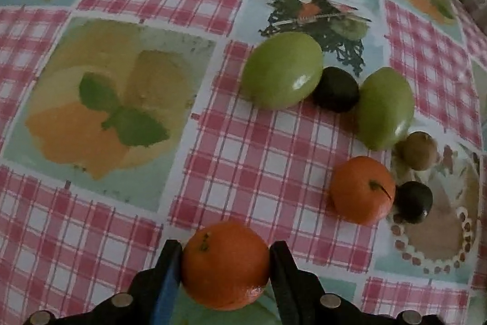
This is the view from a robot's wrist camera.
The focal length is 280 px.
- Estimate the real-world distance between the brown kiwi-like fruit located at x=418, y=150 and the orange located at x=226, y=265.
- Around 0.142 meters, point to point.
- In this picture, how far from the camera is the orange located at x=226, y=265?
- It's 0.105 meters away.
- Give me the width of the orange located at x=226, y=265, please.
- It measures about 0.036 meters.
